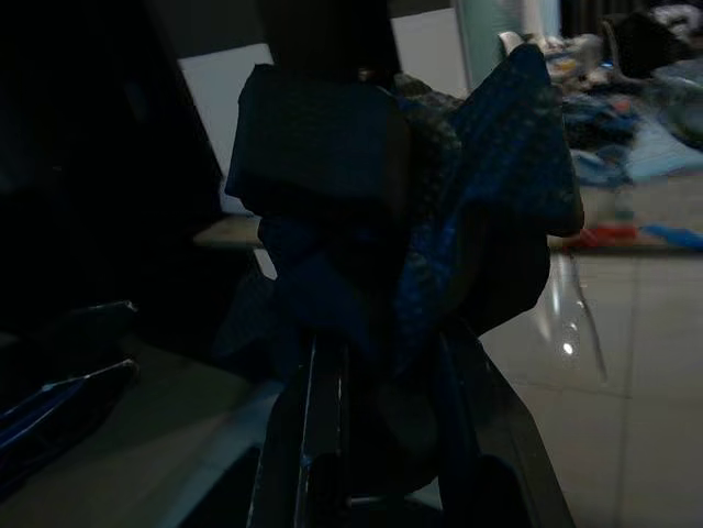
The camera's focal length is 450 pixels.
Query: Taking depth into account, what's the distance between the spot at (519, 189) and the spot at (245, 371)? Round it. Answer in a sentence.
Result: I get 8 cm.
Query: What's the 3D distance the spot at (549, 207) to the spot at (280, 427)? Round it. Tell me briefly.
Result: 6 cm
Query: Report the depth value at the spot at (549, 207). Round it. Tell me briefly.
Result: 8 cm or so.
